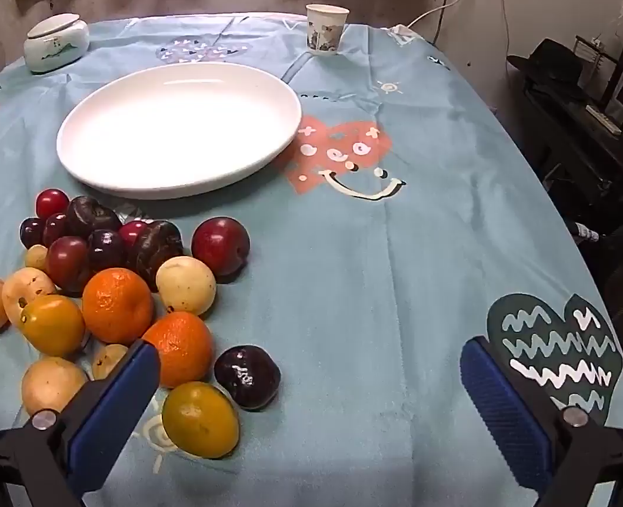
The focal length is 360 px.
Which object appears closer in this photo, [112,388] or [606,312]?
[112,388]

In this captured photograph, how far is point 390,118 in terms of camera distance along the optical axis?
40.4cm

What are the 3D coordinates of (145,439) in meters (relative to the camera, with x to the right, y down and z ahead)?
(-0.092, 0.104, 0.167)

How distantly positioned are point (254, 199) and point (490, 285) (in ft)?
0.676

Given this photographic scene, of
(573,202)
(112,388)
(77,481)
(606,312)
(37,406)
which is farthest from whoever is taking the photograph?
(573,202)

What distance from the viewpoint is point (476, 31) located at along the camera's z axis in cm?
103.0

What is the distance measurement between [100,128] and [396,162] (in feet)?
1.066

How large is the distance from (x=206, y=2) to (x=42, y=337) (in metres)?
1.242

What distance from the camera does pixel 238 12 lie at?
1020 millimetres

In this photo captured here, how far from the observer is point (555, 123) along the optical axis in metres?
0.872

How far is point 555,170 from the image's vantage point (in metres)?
1.132

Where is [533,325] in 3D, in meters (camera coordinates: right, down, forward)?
(0.168, 0.056, 0.234)

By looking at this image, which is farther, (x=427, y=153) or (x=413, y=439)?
(x=427, y=153)

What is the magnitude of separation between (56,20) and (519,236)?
0.783 meters

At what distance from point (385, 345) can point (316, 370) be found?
0.157ft

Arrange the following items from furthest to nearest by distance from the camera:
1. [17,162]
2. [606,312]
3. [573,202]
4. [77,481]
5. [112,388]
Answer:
[573,202] > [17,162] > [606,312] > [112,388] > [77,481]

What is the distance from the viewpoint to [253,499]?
0.506ft

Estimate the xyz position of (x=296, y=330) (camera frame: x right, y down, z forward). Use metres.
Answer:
(-0.009, 0.049, 0.227)

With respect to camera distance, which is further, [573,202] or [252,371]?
[573,202]

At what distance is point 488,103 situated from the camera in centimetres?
123.8

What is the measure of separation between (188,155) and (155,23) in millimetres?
536

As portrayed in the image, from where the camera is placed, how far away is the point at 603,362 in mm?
211

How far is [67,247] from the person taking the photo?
204 millimetres
